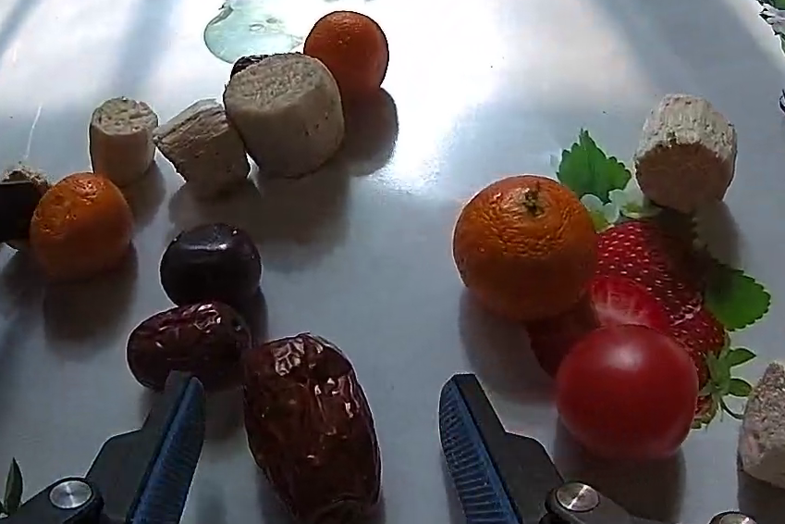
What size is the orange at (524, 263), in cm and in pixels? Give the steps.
Actual size ≈ 3.4 cm
Edge pixels: (524, 176), (524, 321)
Size in the image = 321 − 176 = 145 px
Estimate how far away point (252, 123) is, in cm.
16.1
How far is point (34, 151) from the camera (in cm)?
21.7
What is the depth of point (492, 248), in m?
0.122
